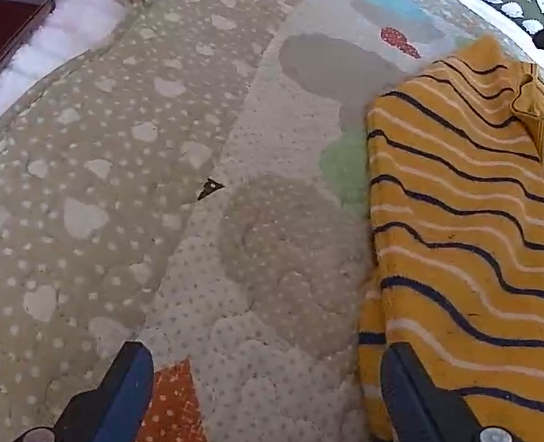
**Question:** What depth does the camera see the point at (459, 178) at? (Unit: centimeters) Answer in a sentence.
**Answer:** In camera coordinates, the point at (459, 178) has a depth of 26.4cm.

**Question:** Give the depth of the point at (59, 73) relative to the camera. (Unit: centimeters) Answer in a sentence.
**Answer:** The range from the camera to the point at (59, 73) is 20.4cm.

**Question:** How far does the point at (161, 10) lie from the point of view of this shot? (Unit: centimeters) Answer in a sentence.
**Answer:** The distance between the lens and the point at (161, 10) is 27.1cm.

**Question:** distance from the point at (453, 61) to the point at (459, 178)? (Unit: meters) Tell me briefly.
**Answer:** Straight-line distance, the point at (453, 61) to the point at (459, 178): 0.144m.

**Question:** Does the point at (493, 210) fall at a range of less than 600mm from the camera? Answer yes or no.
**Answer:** yes

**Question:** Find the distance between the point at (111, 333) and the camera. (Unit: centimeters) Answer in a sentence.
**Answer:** The point at (111, 333) appears at a camera distance of 14.6cm.

